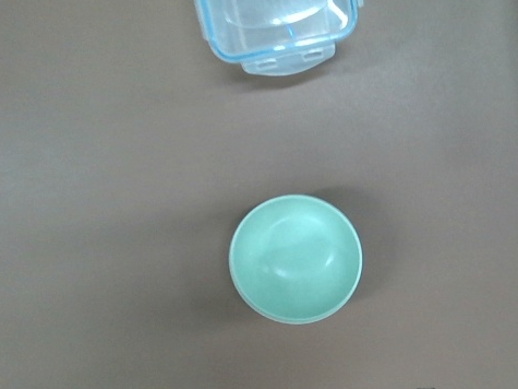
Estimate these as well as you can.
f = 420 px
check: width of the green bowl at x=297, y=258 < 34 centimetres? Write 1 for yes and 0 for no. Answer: 1
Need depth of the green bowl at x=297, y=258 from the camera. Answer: around 46.7 centimetres
